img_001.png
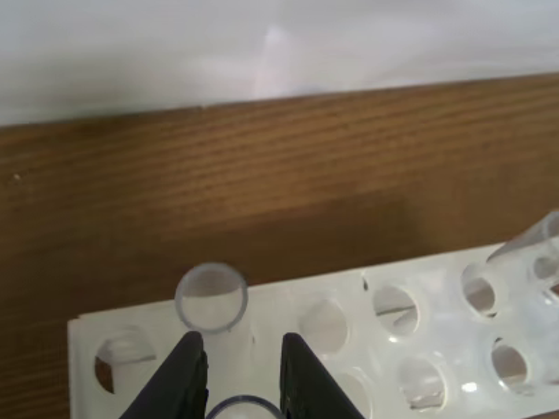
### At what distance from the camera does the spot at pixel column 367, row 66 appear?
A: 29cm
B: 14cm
A

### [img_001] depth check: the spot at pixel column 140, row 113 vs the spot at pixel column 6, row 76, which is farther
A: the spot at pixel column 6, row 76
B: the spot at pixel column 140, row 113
B

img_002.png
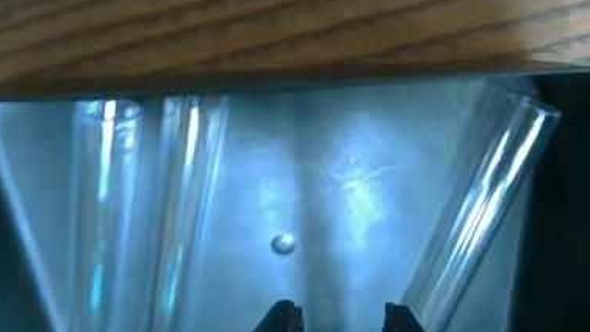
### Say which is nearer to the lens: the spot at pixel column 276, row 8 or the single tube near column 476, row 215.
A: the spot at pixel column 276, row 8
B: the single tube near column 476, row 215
A

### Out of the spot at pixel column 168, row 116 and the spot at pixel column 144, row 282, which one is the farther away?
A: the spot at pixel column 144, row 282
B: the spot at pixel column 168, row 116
A

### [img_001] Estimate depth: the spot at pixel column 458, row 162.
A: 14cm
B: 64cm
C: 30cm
C

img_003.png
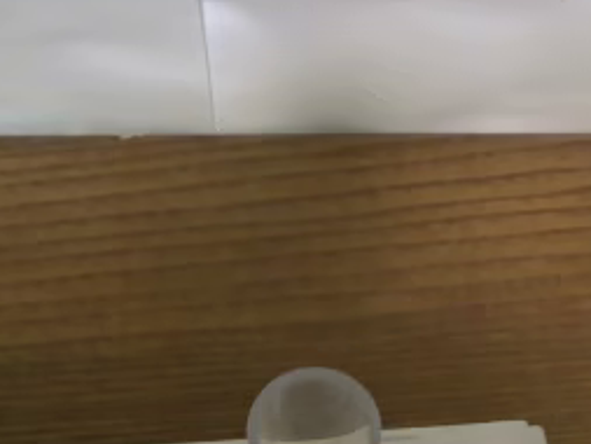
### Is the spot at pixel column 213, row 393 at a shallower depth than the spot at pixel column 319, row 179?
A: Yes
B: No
A

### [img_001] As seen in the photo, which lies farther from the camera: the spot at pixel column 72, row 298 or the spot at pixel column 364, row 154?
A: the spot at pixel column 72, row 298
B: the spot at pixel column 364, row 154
B

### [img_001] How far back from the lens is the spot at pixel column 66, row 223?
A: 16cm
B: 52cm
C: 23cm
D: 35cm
C

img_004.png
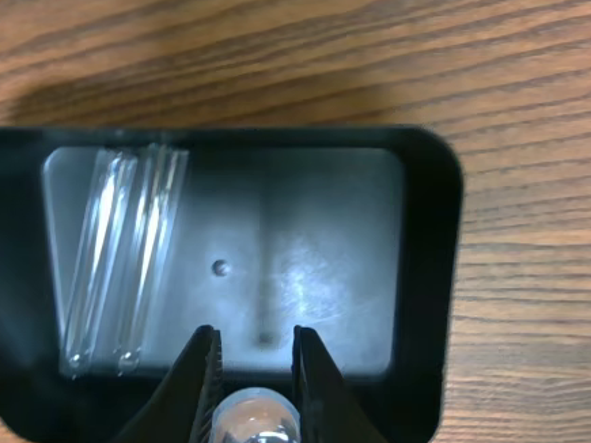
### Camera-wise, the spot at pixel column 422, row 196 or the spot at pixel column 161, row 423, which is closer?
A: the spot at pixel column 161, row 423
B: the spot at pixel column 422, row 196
A

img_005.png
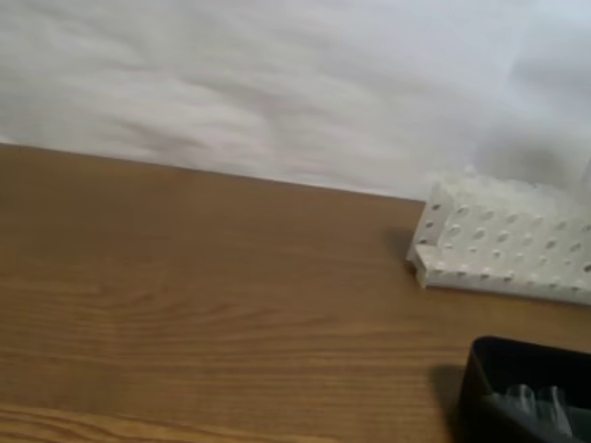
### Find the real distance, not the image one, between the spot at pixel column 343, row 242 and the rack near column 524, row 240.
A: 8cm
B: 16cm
B

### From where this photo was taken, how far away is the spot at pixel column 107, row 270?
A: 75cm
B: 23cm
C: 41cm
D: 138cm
C

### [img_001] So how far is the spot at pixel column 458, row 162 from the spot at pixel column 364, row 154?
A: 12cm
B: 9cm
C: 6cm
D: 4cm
C

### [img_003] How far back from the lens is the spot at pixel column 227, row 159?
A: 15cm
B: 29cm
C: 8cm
B

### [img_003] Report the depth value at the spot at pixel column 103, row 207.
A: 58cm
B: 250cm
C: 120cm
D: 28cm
D

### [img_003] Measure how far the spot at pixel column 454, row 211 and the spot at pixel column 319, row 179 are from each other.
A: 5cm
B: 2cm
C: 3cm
A

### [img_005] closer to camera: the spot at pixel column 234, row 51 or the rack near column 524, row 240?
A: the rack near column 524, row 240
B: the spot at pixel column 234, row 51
A

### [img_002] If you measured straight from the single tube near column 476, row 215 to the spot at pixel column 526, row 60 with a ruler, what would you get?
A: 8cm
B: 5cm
B

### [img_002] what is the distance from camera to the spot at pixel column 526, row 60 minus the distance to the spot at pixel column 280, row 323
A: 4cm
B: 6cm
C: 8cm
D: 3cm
B

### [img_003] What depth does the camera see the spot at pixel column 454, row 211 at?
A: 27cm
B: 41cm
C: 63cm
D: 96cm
A

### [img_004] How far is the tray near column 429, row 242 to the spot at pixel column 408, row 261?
2cm

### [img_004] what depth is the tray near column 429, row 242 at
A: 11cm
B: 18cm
B

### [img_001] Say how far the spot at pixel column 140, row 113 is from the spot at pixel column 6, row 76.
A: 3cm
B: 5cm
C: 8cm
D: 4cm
C

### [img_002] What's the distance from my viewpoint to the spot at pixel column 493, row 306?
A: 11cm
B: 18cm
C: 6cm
B

